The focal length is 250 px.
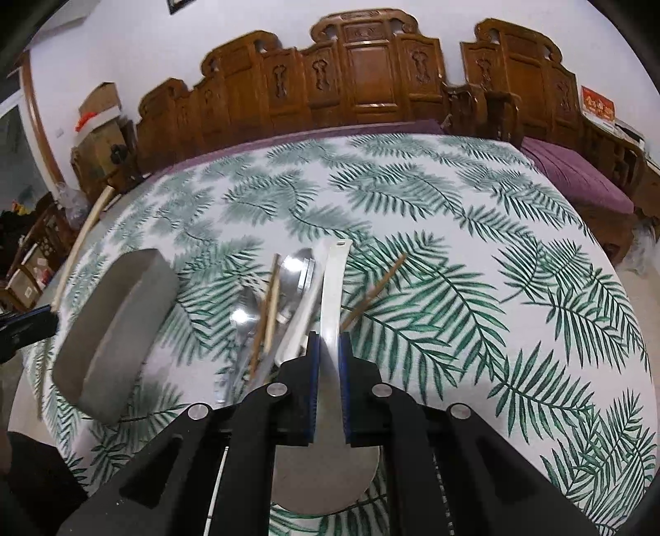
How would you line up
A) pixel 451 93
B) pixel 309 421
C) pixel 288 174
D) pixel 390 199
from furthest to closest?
pixel 451 93
pixel 288 174
pixel 390 199
pixel 309 421

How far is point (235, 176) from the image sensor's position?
50.9 centimetres

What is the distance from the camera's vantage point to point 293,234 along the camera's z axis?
0.990ft

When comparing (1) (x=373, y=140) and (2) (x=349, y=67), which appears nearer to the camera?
(1) (x=373, y=140)

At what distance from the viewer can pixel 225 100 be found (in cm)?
110.7

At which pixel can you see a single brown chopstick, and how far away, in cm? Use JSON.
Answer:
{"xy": [375, 289], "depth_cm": 22.1}

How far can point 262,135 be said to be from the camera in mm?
1184

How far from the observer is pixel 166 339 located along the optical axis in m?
0.222

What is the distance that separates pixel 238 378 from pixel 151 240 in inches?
14.40

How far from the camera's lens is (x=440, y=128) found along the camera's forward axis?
85.7 centimetres

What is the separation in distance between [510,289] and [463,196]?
170 mm

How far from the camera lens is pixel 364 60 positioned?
861mm

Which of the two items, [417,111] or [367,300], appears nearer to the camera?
[367,300]

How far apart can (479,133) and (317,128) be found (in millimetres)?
829

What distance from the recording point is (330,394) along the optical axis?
4.45 inches

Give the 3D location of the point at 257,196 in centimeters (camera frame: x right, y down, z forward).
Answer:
(-11.9, -13.6, 39.9)

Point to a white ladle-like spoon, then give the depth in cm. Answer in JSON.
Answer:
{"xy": [332, 289], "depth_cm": 14.0}

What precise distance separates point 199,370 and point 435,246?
0.258 m

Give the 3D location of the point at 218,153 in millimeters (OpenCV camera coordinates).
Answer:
(-624, -706, 1218)
